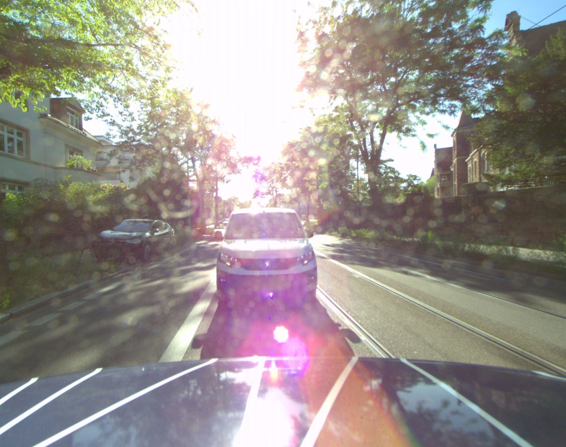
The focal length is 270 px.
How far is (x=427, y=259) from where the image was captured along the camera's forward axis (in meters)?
10.6

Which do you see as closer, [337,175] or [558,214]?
[558,214]

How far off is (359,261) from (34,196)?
12.9m

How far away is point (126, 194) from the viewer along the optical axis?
848 inches

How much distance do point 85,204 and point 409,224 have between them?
19.5 metres

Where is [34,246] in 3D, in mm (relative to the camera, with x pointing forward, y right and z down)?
(9632, -9407, 883)

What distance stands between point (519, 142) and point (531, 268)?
37.3ft

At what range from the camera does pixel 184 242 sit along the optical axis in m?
16.0

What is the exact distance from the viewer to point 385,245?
1439 cm

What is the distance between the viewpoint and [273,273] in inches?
167

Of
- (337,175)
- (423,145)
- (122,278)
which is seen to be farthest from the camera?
(337,175)

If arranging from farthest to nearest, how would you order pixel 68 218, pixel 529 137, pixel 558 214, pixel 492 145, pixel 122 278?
pixel 492 145, pixel 529 137, pixel 68 218, pixel 558 214, pixel 122 278

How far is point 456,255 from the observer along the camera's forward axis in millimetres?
9675

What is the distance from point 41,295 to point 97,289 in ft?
4.59

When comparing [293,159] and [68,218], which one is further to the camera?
[293,159]

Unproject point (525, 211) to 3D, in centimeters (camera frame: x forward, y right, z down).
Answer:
(1107, 908, -47)

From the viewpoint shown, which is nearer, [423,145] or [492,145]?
[492,145]

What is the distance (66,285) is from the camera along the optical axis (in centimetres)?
630

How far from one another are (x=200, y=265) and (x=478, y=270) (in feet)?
29.2

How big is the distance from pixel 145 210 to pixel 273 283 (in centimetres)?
2727

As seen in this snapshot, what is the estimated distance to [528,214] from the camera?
11.0 metres

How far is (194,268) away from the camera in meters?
9.29

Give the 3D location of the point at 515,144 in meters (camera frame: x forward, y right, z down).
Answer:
(14.10, 11.13, -3.83)
